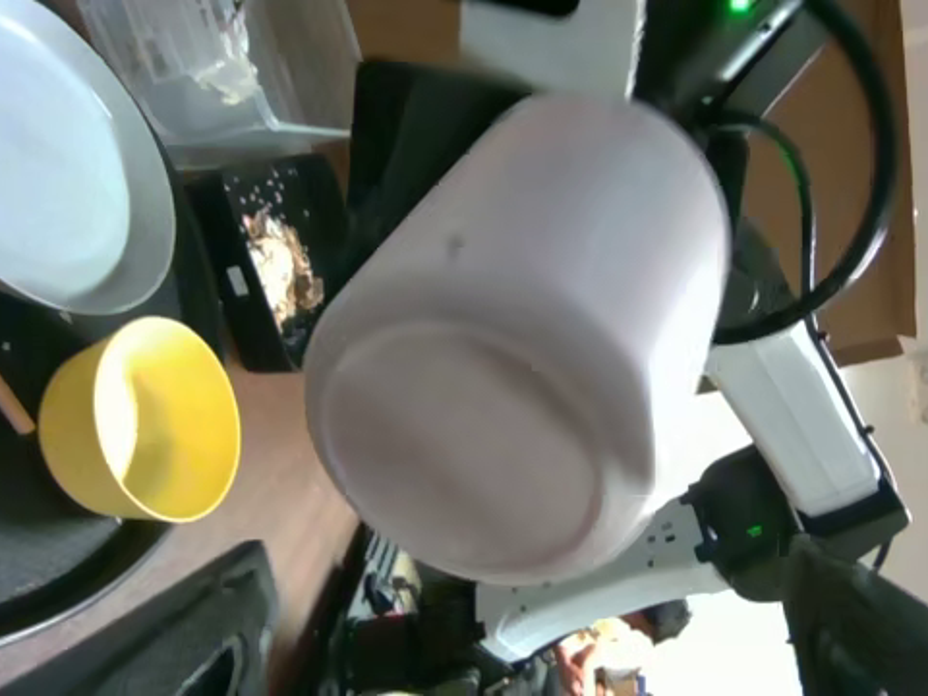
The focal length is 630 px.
To move the round white plate near 43,205 away from the middle of the image, do I slide it right or left? Answer: Left.
If this photo were printed across a two-page spread, which page would the round black tray near 4,579 be on, right or left? Answer: Left.
Would panning the wrist camera slightly right bring the round black tray near 4,579 nearer the image centre? Answer: No.
